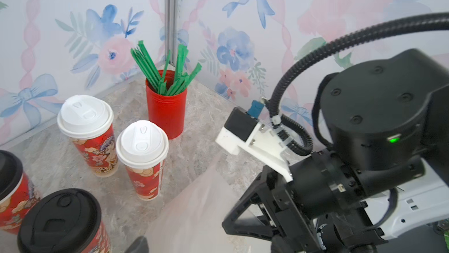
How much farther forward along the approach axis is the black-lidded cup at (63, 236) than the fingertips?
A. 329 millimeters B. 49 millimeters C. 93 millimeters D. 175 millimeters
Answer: C
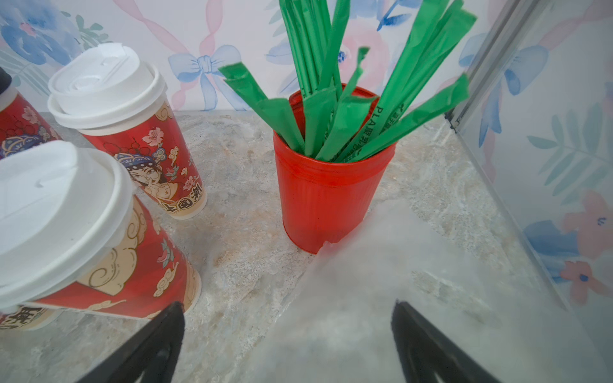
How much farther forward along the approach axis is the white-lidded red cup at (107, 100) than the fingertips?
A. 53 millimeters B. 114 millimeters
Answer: B
